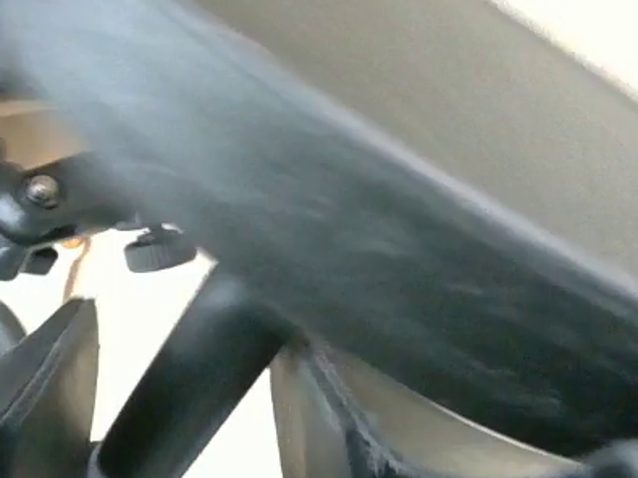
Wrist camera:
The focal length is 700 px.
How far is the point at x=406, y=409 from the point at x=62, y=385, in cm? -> 4.5
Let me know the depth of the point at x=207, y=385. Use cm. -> 12.1
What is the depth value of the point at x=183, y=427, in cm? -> 12.4
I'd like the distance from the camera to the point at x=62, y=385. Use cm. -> 9.2
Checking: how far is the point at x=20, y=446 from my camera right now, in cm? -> 7.0
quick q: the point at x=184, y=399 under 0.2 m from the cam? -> Yes
